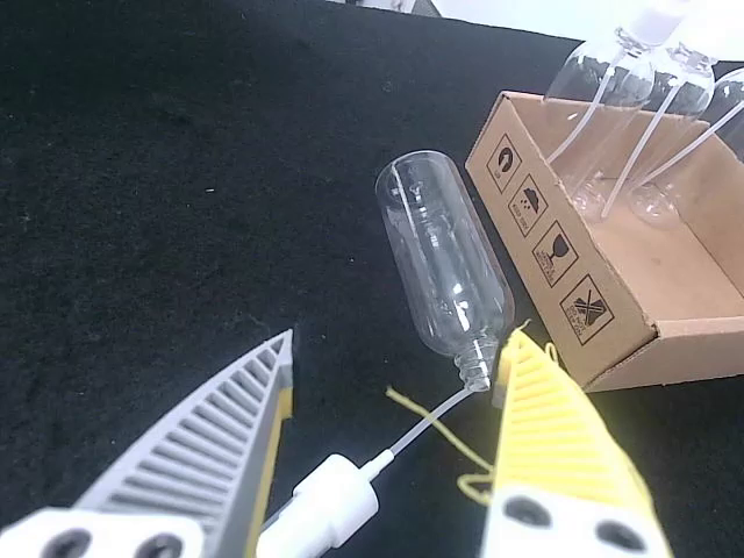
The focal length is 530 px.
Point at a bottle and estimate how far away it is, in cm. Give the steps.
Pixel: (460, 305)
Edges: (405, 290), (492, 252)
Span in the image = sqrt((492 - 405)**2 + (290 - 252)**2) = 95 px
Actual span ~ 4.1 cm
Distance = focal length * actual span / span in the image = 530 * 4.1 / 95 = 22.9 cm
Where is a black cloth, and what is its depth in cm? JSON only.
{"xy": [194, 148], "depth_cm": 26.0}
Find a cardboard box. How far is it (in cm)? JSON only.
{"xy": [593, 272], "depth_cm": 22.6}
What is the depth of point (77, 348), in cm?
18.4
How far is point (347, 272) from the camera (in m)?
0.237
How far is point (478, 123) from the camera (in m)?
0.345
